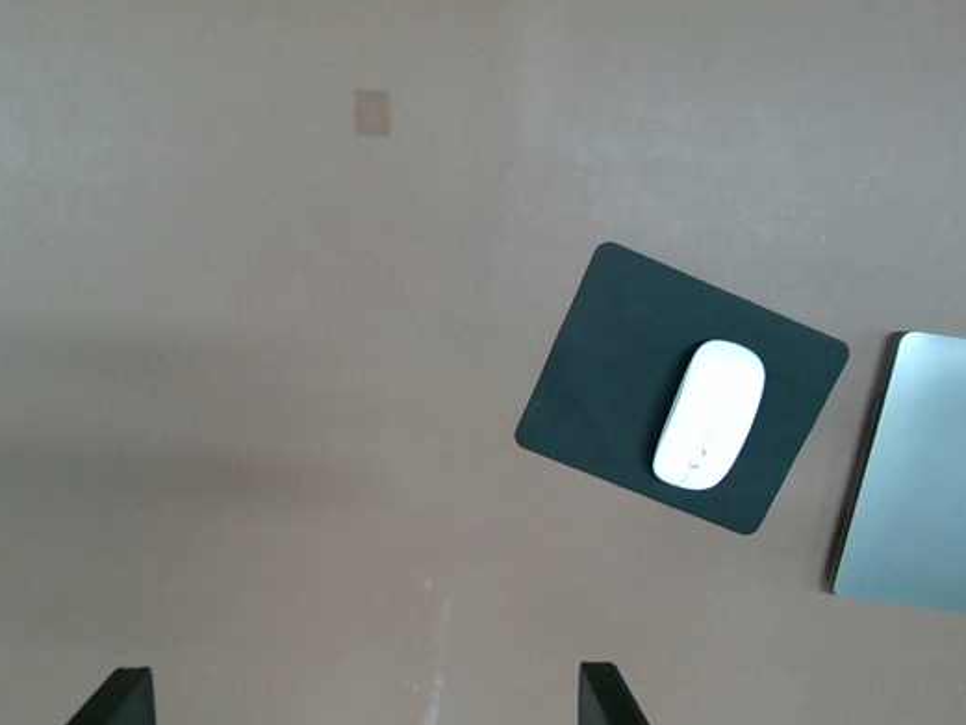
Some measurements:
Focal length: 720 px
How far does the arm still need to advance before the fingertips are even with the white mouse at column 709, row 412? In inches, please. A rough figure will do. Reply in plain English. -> Counting only the direction the gripper points, the white mouse at column 709, row 412 is ahead of the jaw tips by 14 in.
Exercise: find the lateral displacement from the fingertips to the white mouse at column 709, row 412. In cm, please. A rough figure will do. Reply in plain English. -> With respect to the gripper tips, the lateral displacement of the white mouse at column 709, row 412 is 22 cm right.
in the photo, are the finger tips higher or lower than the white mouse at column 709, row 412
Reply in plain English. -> In the photo, the finger tips appear lower than the white mouse at column 709, row 412.
